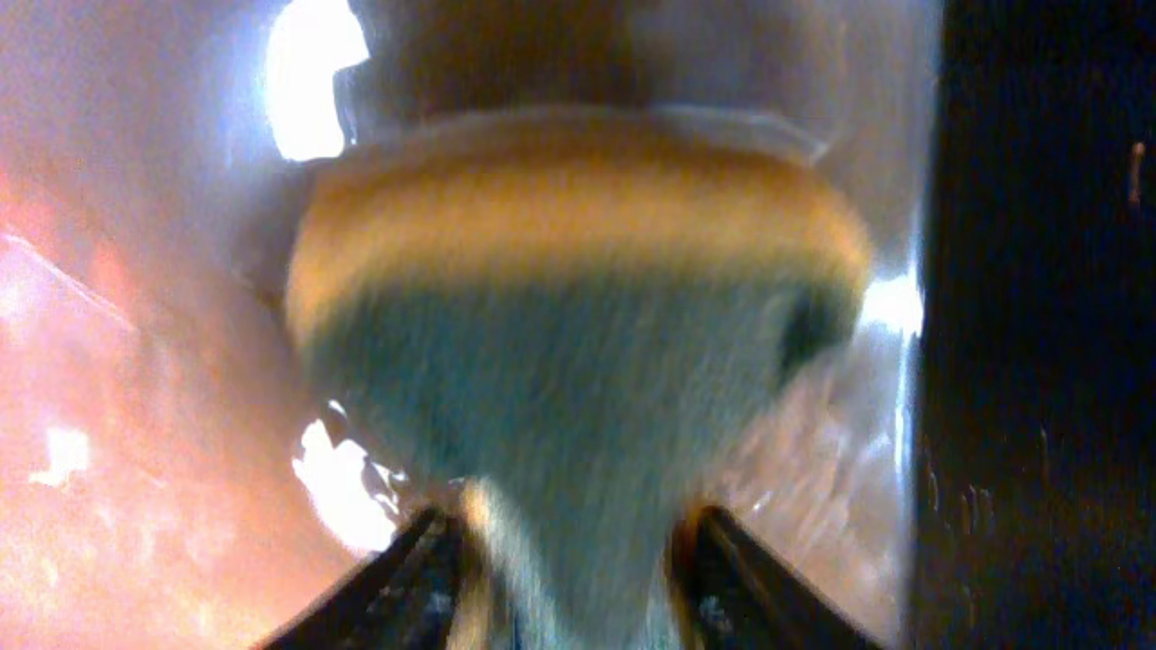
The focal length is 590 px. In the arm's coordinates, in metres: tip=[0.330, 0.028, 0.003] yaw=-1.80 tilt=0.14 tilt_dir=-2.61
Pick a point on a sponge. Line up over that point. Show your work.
Sponge: pixel (578, 362)
Where the gripper would land: (571, 537)
Gap right in the image: about 0.000 m
Gap up in the image: about 0.039 m
Image right, in the arm's axes = (cos(yaw), sin(yaw)) = (cos(-1.80), sin(-1.80)) = (-0.227, -0.974)
Image up, in the arm's axes = (-sin(yaw), cos(yaw)) = (0.974, -0.227)
Move = gap right * image right + gap up * image up = 0.000 * (-0.227, -0.974) + 0.039 * (0.974, -0.227) = (0.038, -0.009) m
New position = tip + move = (0.330, 0.028) + (0.038, -0.009) = (0.368, 0.019) m
Distance to move = sqrt(0.038^2 + (-0.009)^2) = 0.039 m
Lined up to begin with (within 0.02 m)? 0.039 >= 0.02, so no
